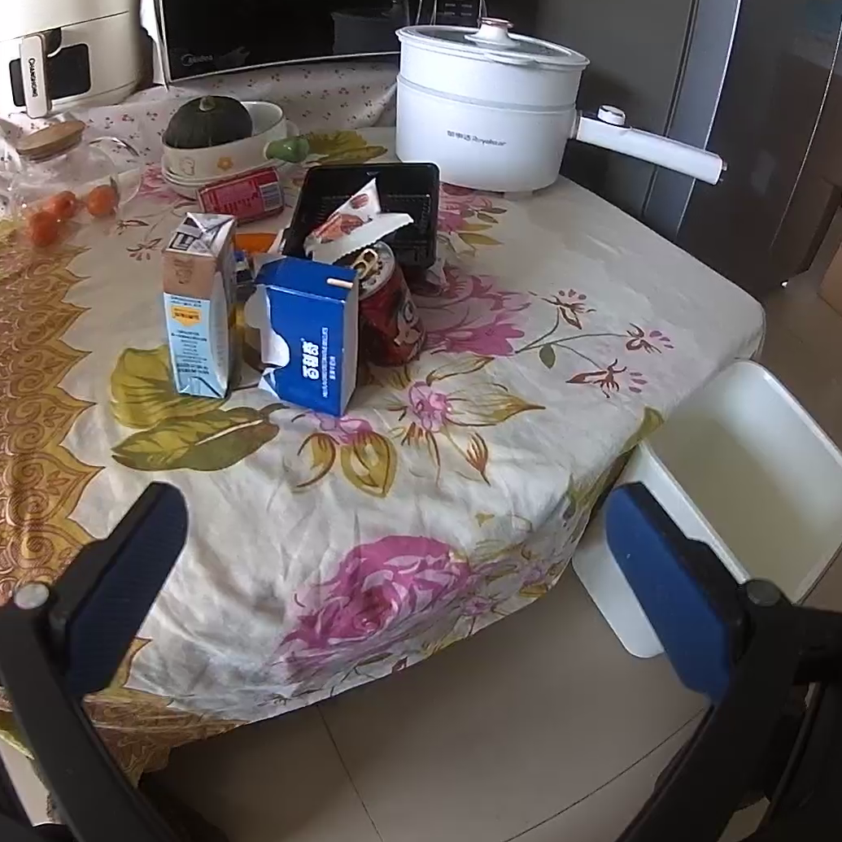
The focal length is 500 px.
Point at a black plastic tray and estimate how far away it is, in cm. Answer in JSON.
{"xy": [409, 185], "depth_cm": 39.4}
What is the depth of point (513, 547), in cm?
28.5
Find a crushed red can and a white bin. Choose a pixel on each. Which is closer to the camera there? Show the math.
Crushed red can: pixel (386, 314), depth ≈ 31.2 cm
White bin: pixel (743, 472), depth ≈ 47.5 cm
Compare the depths: 31.2 < 47.5
Answer: crushed red can
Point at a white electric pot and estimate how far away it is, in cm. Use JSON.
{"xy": [486, 101], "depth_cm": 47.8}
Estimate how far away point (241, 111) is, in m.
0.508
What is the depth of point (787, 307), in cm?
95.9
